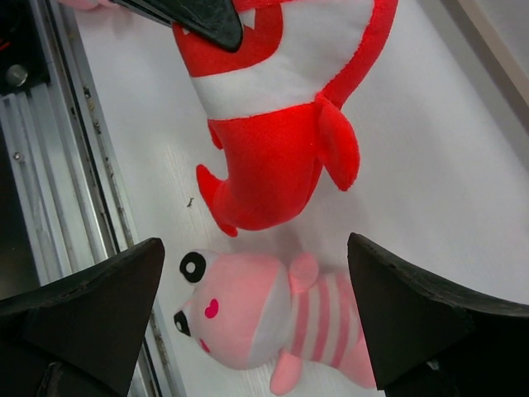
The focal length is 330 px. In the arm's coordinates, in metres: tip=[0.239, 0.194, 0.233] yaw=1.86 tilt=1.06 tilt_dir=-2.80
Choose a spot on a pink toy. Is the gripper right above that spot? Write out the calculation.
Pink toy: pixel (252, 309)
Going straight down, the gripper lands at: (280, 254)
Gap right in the image ≈ -0.018 m
Gap up in the image ≈ -0.045 m
Image right, in the arm's axes = (cos(yaw), sin(yaw)) = (cos(1.86), sin(1.86)) = (-0.285, 0.958)
Image up, in the arm's axes = (-sin(yaw), cos(yaw)) = (-0.958, -0.285)
Move = gap right * image right + gap up * image up = -0.018 * (-0.285, 0.958) + (-0.045) * (-0.958, -0.285) = (0.048, -0.004) m
Goal = tip + move = (0.239, 0.194) + (0.048, -0.004) = (0.287, 0.190) m
Length of the move = sqrt(0.048^2 + (-0.004)^2) = 0.048 m
Lined up (within 0.02 m)? 0.048 >= 0.02, so no
